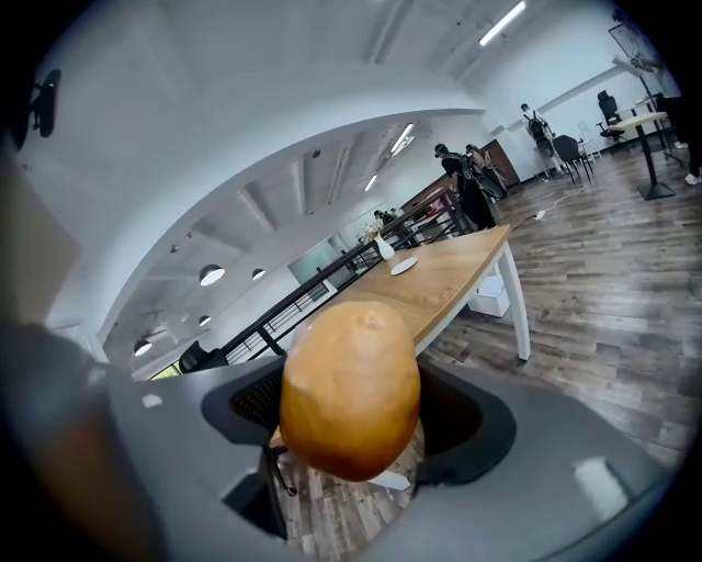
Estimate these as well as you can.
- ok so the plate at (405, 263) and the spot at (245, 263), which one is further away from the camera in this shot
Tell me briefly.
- It's the spot at (245, 263).
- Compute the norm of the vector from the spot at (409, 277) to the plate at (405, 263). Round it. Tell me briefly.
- Just about 0.2 m.
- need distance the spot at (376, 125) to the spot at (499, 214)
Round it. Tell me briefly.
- About 2.9 m apart.
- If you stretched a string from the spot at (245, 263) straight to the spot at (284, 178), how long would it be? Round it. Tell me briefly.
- Estimated: 3.8 m.
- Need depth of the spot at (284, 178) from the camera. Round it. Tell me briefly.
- It's about 4.0 m away.
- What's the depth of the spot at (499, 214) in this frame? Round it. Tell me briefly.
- It's about 2.6 m away.
